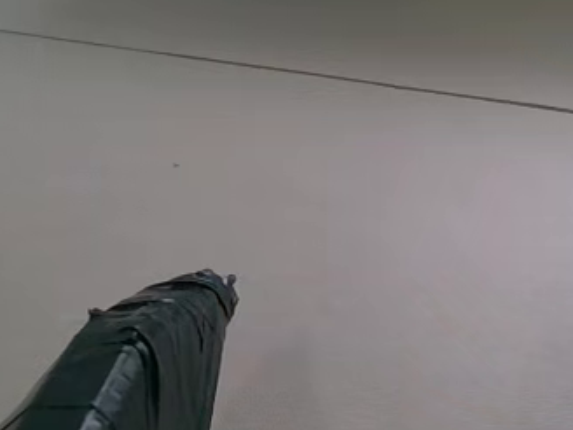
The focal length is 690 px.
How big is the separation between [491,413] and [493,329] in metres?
0.020

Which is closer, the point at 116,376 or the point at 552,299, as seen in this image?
the point at 116,376

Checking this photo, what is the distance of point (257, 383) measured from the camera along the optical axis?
0.409 feet

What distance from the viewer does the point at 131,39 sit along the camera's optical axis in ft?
0.808

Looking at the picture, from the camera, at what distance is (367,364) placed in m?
0.127

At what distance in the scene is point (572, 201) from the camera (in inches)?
6.47

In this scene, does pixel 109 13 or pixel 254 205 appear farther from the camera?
pixel 109 13

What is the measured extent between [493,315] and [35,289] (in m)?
0.092

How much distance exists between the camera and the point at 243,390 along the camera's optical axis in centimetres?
12.4

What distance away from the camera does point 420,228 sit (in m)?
0.158

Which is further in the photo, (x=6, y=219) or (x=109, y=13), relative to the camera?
(x=109, y=13)

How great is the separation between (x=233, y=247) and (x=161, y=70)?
0.303 feet

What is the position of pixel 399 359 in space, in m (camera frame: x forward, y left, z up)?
(0.127, -0.021, -0.027)

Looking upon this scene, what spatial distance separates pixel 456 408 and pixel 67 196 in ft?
0.346

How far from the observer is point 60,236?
0.525 feet

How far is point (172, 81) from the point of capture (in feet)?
0.724

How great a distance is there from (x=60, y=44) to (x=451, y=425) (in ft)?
0.618

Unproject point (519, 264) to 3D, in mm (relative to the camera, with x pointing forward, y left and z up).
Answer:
(146, -51, -11)

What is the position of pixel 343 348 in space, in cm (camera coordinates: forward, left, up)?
(13.1, -1.1, -2.5)

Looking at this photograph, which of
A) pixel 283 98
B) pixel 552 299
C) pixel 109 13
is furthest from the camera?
pixel 109 13

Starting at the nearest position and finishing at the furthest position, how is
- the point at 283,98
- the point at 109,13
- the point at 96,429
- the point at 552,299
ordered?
1. the point at 96,429
2. the point at 552,299
3. the point at 283,98
4. the point at 109,13

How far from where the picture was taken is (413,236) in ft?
0.512

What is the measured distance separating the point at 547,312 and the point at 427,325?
0.083 ft
